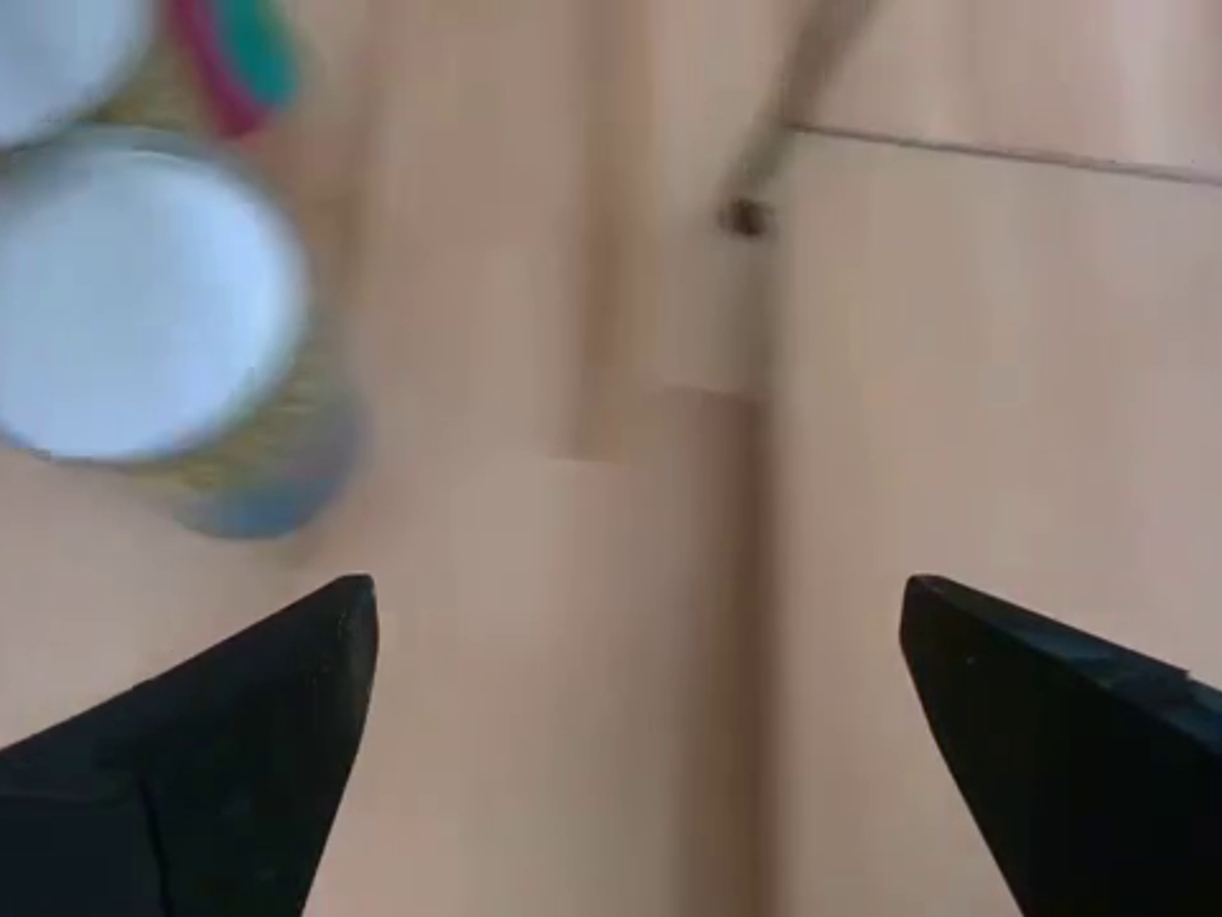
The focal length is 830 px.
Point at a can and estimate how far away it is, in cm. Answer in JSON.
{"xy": [126, 327], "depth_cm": 15.5}
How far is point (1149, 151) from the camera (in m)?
0.311
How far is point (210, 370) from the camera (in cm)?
15.4
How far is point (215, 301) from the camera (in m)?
0.157
